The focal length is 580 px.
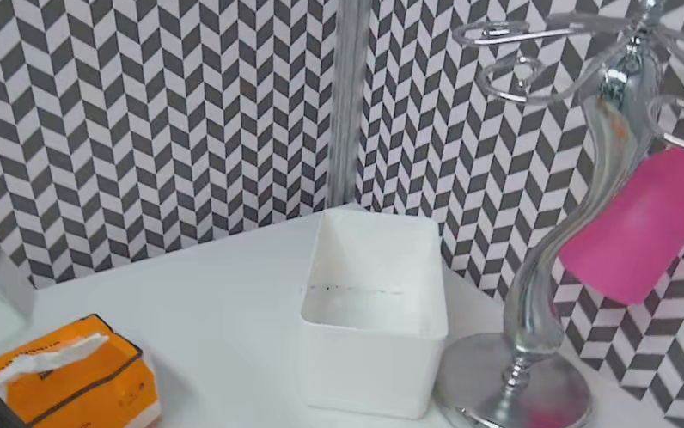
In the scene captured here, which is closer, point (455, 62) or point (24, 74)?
point (24, 74)

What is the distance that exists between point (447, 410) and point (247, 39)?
0.51 m

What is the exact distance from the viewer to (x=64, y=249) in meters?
0.71

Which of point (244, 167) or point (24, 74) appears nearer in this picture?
point (24, 74)

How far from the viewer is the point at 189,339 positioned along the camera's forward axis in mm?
595

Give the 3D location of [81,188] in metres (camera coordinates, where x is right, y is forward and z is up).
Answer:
(-0.322, 0.698, 0.029)

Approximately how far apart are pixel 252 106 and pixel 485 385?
0.48m

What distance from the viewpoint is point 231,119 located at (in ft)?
2.69

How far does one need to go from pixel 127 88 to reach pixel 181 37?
0.290 feet

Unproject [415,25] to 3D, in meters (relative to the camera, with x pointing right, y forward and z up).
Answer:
(0.081, 0.770, 0.199)

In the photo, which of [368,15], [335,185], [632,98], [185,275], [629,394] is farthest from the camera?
[335,185]

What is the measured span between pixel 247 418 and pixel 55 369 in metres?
0.18

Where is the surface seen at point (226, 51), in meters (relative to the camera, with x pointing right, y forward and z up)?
(-0.151, 0.782, 0.186)

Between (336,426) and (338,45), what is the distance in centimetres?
54.6

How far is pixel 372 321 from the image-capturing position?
658 millimetres

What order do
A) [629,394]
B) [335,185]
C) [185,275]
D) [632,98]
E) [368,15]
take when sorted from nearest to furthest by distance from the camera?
[632,98], [629,394], [185,275], [368,15], [335,185]

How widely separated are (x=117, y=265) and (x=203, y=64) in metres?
0.27

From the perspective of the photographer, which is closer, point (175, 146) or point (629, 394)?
point (629, 394)

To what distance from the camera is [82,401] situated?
0.42m

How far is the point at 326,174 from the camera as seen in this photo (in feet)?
3.17

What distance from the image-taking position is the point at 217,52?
0.77m

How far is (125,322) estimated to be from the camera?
0.61m

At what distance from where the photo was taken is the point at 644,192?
0.49 meters
